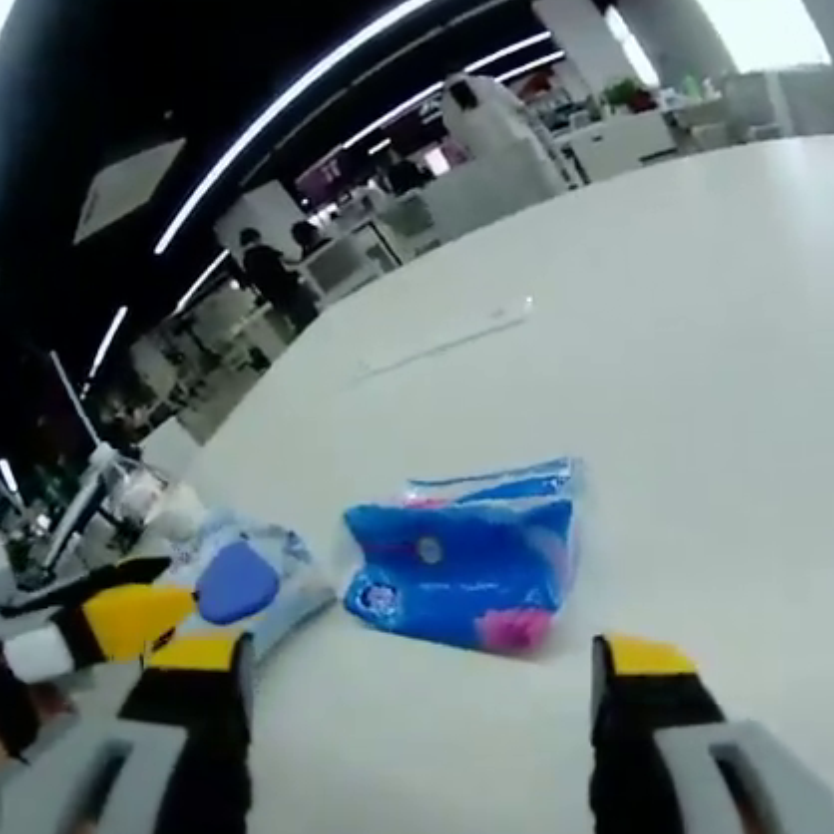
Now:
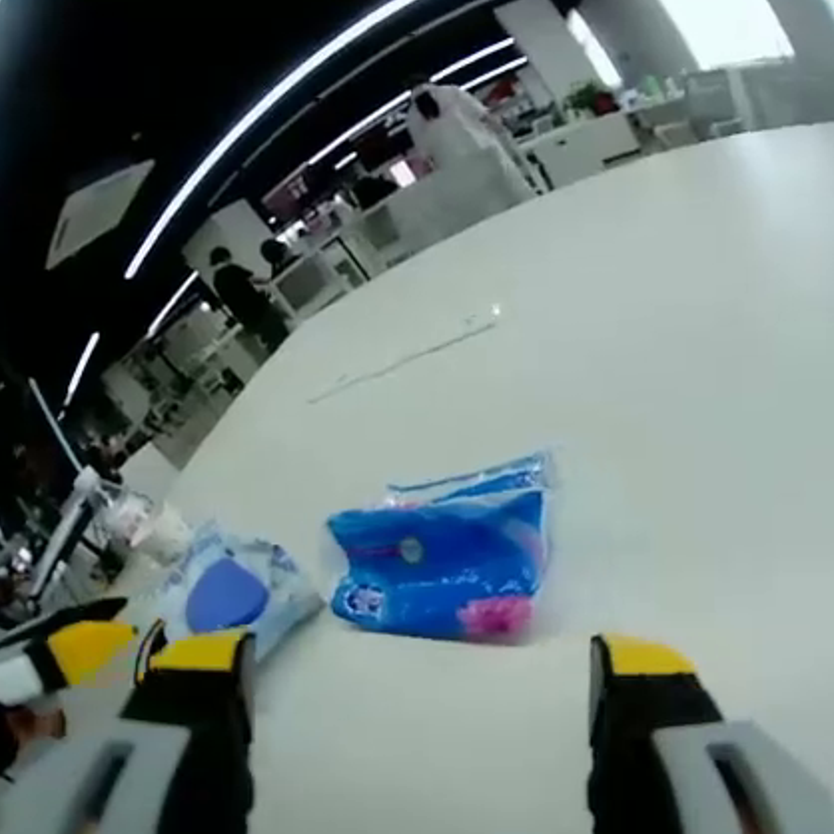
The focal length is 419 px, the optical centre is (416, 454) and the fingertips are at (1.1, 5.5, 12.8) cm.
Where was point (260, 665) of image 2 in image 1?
[261, 663]
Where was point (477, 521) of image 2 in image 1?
[502, 526]
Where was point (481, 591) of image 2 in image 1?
[501, 601]
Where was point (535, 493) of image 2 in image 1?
[565, 503]
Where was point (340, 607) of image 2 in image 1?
[352, 603]
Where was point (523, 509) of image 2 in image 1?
[551, 519]
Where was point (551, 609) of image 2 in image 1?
[573, 623]
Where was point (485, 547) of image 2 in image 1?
[508, 554]
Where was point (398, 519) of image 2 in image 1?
[417, 517]
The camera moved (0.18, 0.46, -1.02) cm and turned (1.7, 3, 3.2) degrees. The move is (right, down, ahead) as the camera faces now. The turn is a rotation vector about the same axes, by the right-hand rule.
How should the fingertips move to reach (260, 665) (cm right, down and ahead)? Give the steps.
Same point in image 1: (261, 663)
Lens distortion: too large to triangulate
Depth ≈ 25.9 cm
Right of the camera ≈ -11.2 cm
Down from the camera ≈ 15.2 cm
Offset = (right, down, depth) − fingertips = (-11.2, 15.2, 25.9) − (1.1, 5.5, 12.8) = (-12.3, 9.7, 13.1) cm
Between the fingers? no
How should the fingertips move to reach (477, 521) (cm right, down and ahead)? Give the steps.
Same point in image 1: (502, 526)
Lens distortion: small
Without the rotation = (502, 526) rotated by (-1.7, -3, -3.2) degrees = (484, 534)
Parallax in y = 534 − 521 = 13 px
Pixels from centre = 534 − 454 = 80 px
Depth = (focal length × move down − pixels from centre × move ahead) / parallax = (419 × 0.46 − 80 × (-1.02)) / 13 = (192.74 − (-81.6)) / 13 = 274.34 / 13 = 21.1 cm
Right of the camera ≈ 3.2 cm
Down from the camera ≈ 3.5 cm
Offset = (right, down, depth) − fingertips = (3.2, 3.5, 21.1) − (1.1, 5.5, 12.8) = (2.1, -2.0, 8.3) cm
Between the fingers? no
